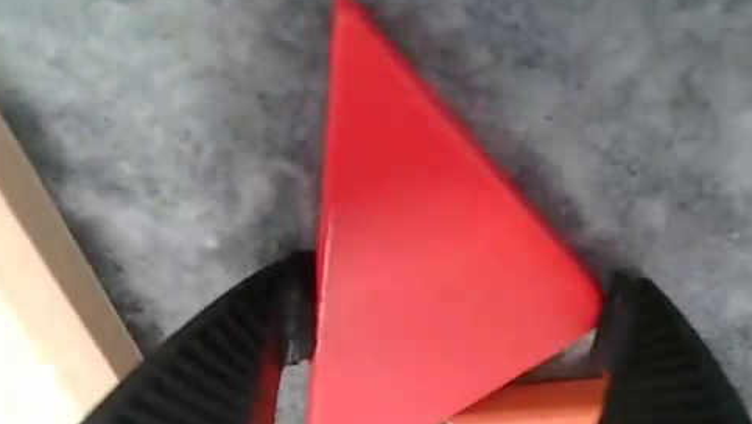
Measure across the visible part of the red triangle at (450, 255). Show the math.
Physical span ≈ 3.9 cm
Edge pixels: (320, 247), (578, 264)
Apparent span = √((578 - 320)² + (264 - 247)²) = 259 px
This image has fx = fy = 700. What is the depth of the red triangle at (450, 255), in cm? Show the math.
Depth = focal length · physical span / apparent span = 700 · 3.9 / 259 = 10.5 cm
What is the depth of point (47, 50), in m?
0.093
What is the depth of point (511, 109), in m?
0.097
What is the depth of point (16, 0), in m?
0.090
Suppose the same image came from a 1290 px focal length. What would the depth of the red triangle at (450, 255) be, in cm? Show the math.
Depth = focal length · physical span / apparent span = 1290 · 3.9 / 259 = 19.4 cm
